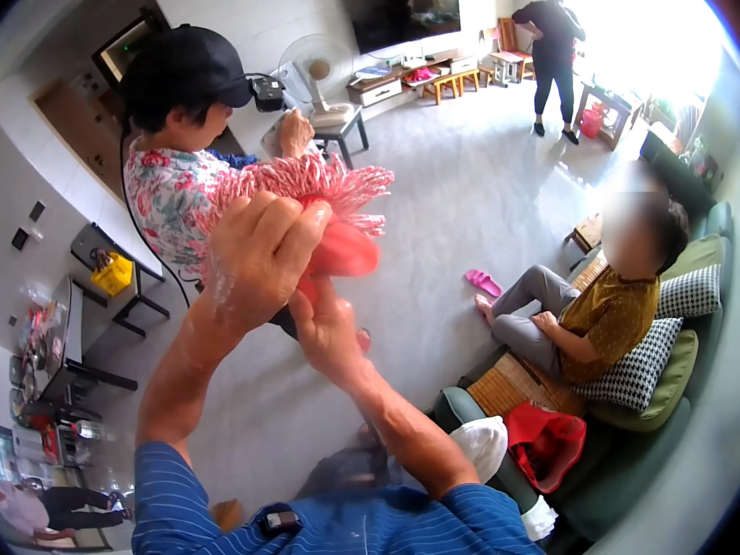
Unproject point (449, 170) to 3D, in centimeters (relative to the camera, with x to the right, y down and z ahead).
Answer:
(58.5, -77.6, 191.3)

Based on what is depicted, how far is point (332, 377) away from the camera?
0.312 meters

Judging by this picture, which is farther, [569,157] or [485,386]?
[569,157]

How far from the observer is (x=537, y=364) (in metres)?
0.877

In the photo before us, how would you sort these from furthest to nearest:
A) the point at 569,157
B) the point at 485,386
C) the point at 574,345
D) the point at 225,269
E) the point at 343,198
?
the point at 569,157 → the point at 485,386 → the point at 574,345 → the point at 343,198 → the point at 225,269

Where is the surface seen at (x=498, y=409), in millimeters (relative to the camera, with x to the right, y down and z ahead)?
(464, 467, 866)

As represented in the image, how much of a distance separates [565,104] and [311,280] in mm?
2436

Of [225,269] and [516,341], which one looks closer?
[225,269]

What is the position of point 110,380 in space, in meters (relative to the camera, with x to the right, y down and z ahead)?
(-2.629, 1.062, 1.844)

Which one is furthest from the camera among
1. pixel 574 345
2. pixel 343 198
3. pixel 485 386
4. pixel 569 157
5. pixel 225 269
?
pixel 569 157

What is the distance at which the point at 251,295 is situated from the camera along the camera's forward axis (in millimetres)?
181

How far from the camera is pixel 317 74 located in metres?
1.347

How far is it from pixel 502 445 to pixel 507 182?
1723 millimetres

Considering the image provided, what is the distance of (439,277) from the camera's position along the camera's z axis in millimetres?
1520

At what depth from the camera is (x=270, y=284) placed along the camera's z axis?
176mm

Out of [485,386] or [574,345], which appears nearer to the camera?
[574,345]

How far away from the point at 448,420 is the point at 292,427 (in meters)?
0.933

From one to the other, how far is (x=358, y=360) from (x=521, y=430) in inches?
28.40

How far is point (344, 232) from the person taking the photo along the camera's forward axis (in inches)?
10.09

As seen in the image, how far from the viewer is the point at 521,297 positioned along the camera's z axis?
115.6cm

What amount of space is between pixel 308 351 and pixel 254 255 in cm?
16.8

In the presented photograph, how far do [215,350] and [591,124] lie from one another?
2.966 meters

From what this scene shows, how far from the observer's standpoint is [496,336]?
3.239 feet
